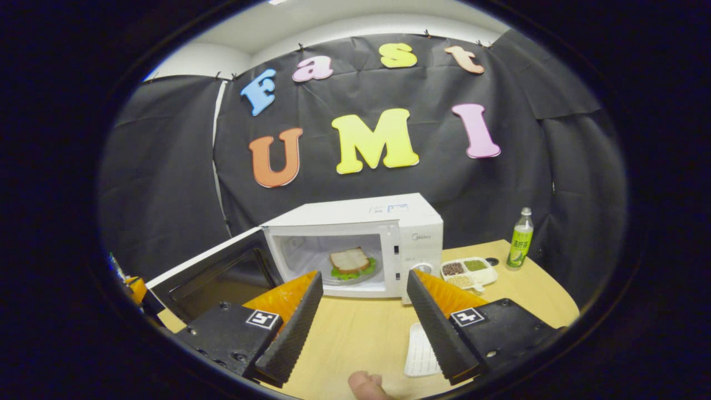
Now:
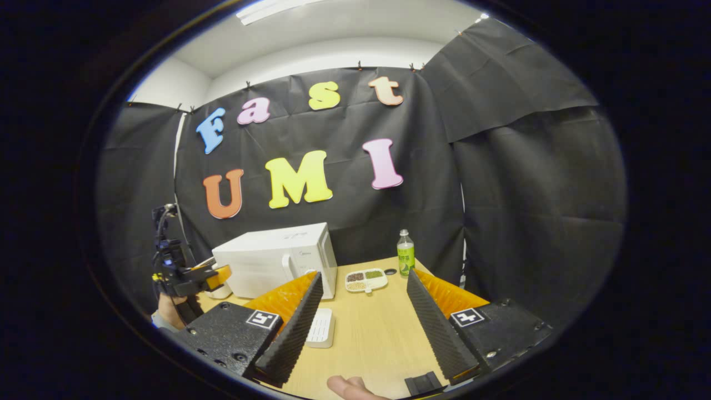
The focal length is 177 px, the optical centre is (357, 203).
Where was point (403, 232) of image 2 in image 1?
[525, 211]
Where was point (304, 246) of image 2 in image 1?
[419, 224]
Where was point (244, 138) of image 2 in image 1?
[302, 95]
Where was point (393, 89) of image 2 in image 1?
[471, 58]
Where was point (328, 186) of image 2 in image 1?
[414, 149]
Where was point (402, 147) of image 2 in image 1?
[493, 116]
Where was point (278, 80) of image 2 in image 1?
[338, 40]
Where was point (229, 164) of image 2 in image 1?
[284, 124]
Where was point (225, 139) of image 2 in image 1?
[277, 98]
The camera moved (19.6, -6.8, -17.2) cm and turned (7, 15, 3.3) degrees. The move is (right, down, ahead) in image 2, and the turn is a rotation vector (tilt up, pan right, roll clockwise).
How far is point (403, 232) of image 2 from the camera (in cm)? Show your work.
Same point in image 1: (525, 211)
Lens distortion: too large to triangulate
Depth ≈ 59.7 cm
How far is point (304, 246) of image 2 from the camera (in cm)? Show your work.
Same point in image 1: (419, 224)
Lens distortion: too large to triangulate
Depth ≈ 49.4 cm
